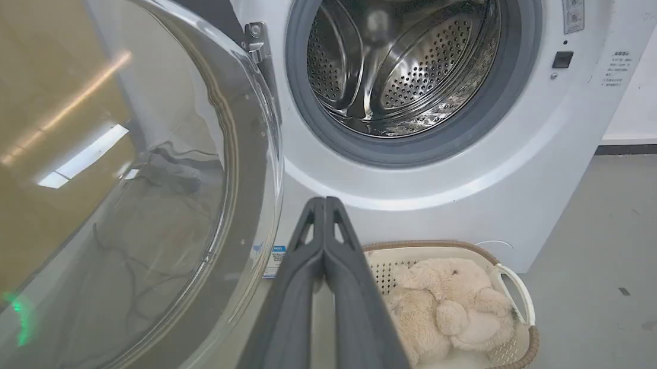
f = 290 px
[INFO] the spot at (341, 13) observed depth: 700 mm.
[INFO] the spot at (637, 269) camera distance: 652 mm.
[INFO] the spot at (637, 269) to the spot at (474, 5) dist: 736 mm.
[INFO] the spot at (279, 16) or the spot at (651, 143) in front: The spot at (279, 16).
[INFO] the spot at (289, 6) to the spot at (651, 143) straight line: 1383 mm.
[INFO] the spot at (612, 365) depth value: 496 mm.
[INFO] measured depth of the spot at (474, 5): 624 mm.
